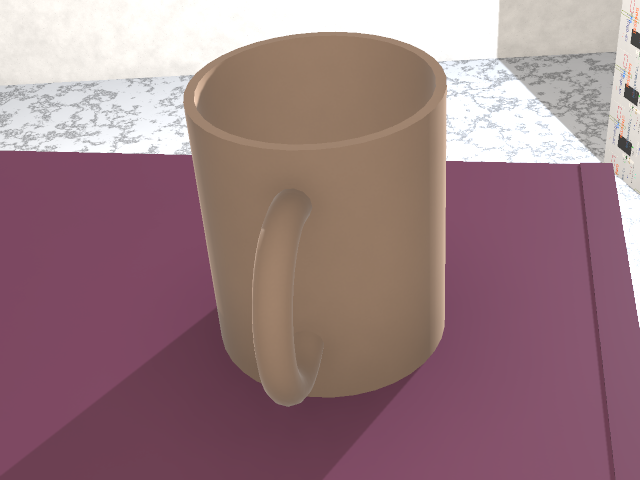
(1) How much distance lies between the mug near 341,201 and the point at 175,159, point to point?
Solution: 17.9 cm
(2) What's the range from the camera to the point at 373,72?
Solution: 29.9 cm
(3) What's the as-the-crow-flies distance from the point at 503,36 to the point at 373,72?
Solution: 338.6 cm
